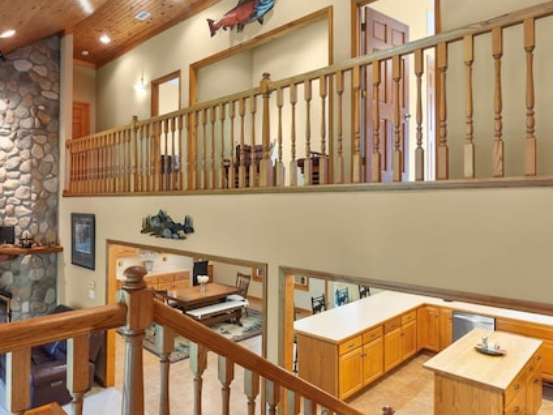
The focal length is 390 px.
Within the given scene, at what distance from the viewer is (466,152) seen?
2.30 m

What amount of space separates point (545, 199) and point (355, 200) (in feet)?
3.61

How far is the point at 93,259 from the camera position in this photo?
5800 millimetres

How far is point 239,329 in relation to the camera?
8.04 m

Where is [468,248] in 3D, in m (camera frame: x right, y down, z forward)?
(1.10, 0.24, 2.31)

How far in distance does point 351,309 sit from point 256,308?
12.2ft

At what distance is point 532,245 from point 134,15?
6416mm

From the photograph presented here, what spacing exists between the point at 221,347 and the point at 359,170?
184 centimetres

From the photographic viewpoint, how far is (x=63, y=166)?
667 centimetres

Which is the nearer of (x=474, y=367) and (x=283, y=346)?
(x=283, y=346)

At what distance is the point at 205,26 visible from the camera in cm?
591

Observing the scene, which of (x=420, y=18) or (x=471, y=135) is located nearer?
(x=471, y=135)

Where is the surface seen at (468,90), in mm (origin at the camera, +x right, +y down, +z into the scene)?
(1087, -663, 2260)

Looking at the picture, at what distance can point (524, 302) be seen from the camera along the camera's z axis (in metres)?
2.14

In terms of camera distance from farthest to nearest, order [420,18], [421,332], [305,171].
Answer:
[421,332] → [420,18] → [305,171]

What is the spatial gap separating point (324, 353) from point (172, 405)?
2.18m

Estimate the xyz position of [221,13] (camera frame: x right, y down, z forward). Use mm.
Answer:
(-819, -2846, 5684)

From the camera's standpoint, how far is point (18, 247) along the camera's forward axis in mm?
6235

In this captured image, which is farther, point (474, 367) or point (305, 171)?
point (474, 367)

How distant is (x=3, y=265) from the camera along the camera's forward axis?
20.4ft

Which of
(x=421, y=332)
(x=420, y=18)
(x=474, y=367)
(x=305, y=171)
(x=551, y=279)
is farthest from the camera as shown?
(x=421, y=332)

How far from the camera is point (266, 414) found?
157 cm

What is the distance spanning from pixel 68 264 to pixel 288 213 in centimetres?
499
